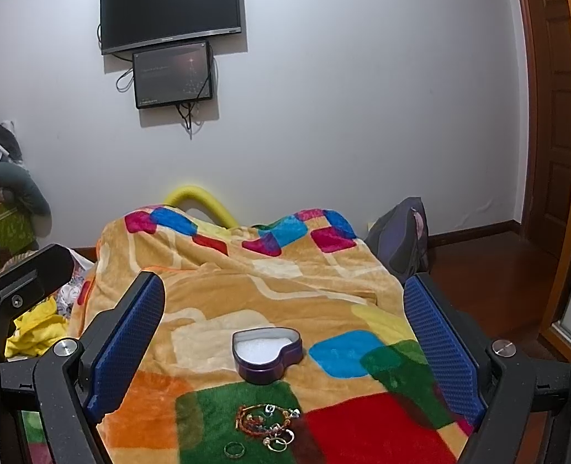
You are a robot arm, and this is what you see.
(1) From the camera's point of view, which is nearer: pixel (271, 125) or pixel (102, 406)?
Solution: pixel (102, 406)
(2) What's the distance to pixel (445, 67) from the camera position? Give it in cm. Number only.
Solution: 156
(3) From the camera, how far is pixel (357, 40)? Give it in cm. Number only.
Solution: 148
